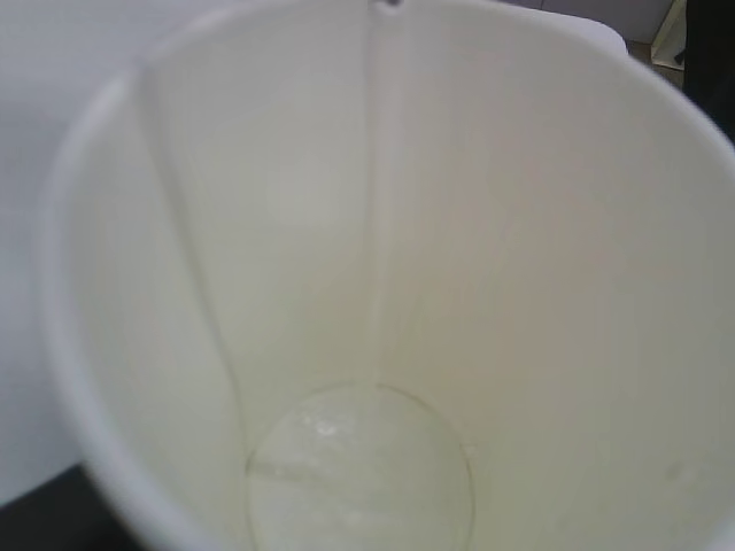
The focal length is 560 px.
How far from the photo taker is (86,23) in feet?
1.198

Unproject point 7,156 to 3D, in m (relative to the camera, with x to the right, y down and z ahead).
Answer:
(-0.173, -0.048, 0.274)

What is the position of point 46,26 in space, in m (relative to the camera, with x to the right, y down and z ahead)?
(-0.199, -0.143, 0.354)

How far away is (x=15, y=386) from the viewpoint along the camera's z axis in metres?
0.199

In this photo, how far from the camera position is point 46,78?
320 millimetres

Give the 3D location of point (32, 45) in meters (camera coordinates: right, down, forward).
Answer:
(-0.199, -0.126, 0.338)

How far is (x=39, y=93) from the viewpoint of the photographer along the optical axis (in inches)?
12.21

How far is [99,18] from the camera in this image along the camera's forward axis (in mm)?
371

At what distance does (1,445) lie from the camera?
18.5 cm

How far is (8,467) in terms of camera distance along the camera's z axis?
18.1 cm

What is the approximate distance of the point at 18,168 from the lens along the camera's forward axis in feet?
0.886

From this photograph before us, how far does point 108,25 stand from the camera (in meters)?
0.367
